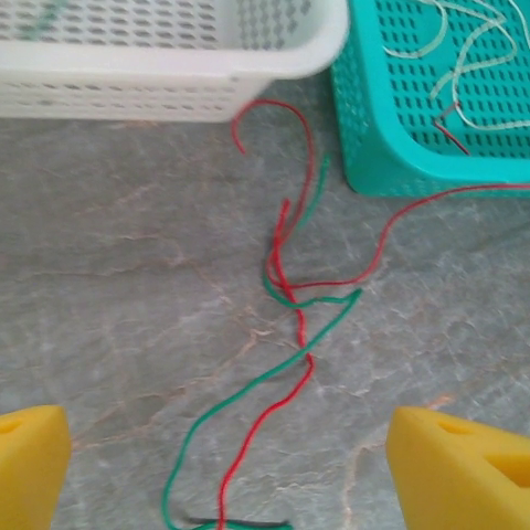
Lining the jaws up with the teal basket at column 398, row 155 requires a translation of 0.076 meters to the right and 0.032 meters up.
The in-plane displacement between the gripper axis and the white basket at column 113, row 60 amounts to 0.050 meters to the left and 0.071 meters up.
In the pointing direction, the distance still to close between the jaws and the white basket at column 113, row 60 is 0.135 meters.
